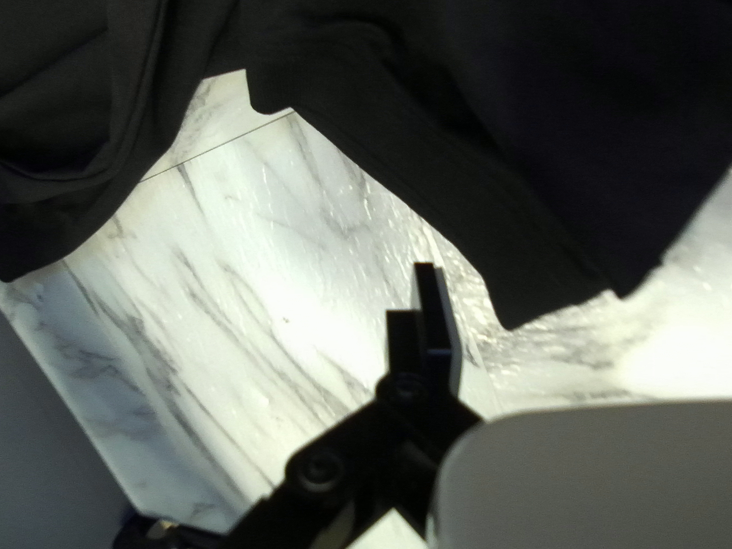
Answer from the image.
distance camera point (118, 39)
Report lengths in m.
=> 0.249
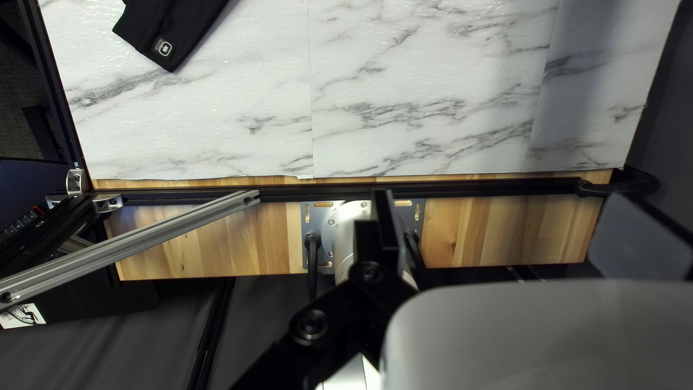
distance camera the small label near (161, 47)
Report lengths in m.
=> 0.451
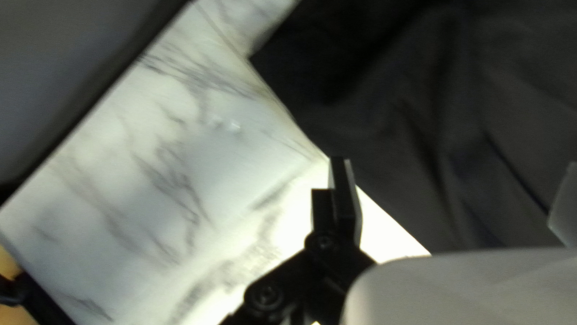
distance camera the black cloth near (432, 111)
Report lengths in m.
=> 0.262
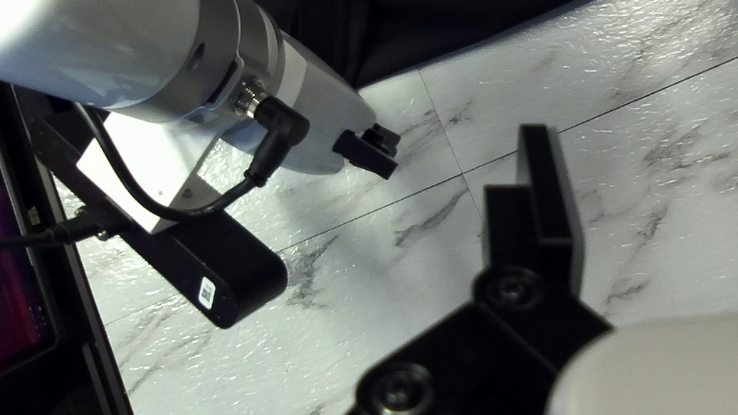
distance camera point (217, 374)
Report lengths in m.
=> 0.605
